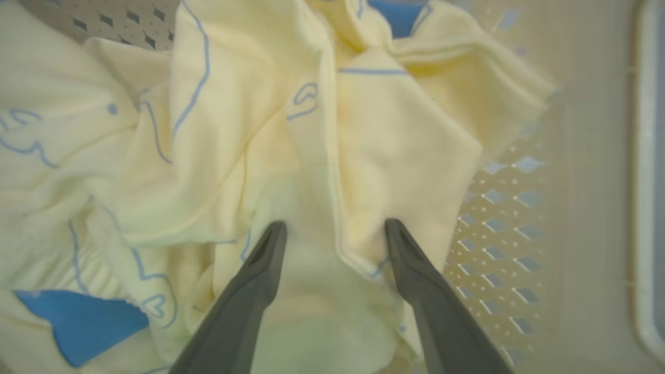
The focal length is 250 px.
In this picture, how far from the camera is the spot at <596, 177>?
About 9.2 inches

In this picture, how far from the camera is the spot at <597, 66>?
About 8.8 inches

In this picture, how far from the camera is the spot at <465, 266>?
About 8.2 inches

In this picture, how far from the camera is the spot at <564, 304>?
About 9.3 inches

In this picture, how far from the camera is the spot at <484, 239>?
About 8.2 inches

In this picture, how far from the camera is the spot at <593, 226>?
About 9.3 inches

